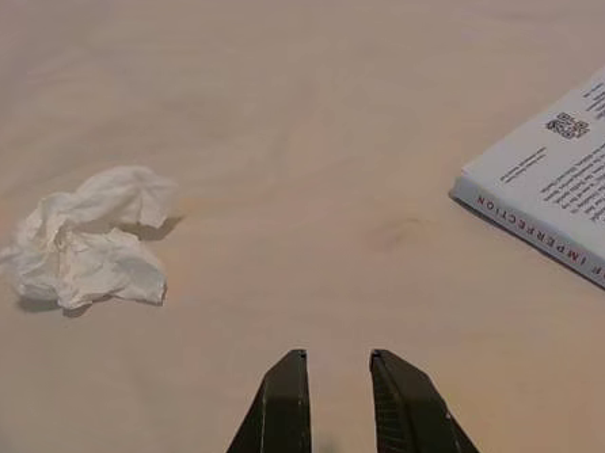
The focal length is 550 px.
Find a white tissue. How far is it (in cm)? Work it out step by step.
Pixel: (68, 255)
Endpoints: (85, 182), (85, 304)
Size in pixels = 304 − 182 = 122 px
Physical size ≈ 4.7 cm
Depth = focal length × physical size ÷ size in pixels = 550 × 4.7 ÷ 122 = 21.2 cm
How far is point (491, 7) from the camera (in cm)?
35.7
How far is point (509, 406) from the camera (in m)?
0.172
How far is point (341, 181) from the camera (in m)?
0.250
